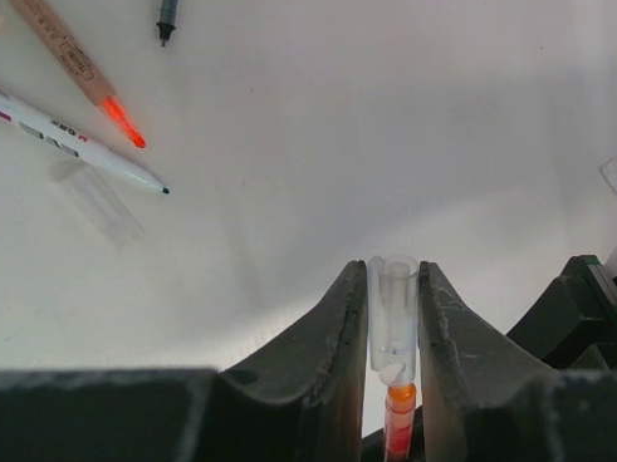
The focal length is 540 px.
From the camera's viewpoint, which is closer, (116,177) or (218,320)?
(116,177)

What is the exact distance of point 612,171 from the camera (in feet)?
0.478

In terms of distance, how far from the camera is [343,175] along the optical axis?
0.326 m

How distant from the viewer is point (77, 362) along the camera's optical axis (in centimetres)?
26.5

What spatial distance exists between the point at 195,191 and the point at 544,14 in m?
0.319

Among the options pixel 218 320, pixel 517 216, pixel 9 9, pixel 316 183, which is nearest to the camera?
pixel 9 9

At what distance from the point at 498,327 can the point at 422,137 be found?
162mm

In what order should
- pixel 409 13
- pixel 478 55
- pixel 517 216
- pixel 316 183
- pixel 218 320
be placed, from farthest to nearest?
1. pixel 517 216
2. pixel 478 55
3. pixel 409 13
4. pixel 316 183
5. pixel 218 320

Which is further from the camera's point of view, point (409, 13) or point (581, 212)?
point (581, 212)

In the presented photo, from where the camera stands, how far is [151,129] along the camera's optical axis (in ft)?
0.893

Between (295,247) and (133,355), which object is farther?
(295,247)

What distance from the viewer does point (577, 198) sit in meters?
0.446

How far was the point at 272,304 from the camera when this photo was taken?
0.310 m

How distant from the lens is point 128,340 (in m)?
0.275

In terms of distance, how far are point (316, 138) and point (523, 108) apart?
0.190m

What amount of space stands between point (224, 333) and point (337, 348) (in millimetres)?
218

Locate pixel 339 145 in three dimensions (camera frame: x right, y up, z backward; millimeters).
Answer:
(20, 52, -323)

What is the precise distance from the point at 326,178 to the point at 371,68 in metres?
0.076

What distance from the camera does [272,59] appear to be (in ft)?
0.982

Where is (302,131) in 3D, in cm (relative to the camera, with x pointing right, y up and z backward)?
(-0.3, 5.7, -31.0)

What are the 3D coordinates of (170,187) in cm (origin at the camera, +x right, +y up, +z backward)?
(-6.6, 2.2, -27.9)

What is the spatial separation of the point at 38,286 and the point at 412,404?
17.4 centimetres

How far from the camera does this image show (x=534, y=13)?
40.2cm
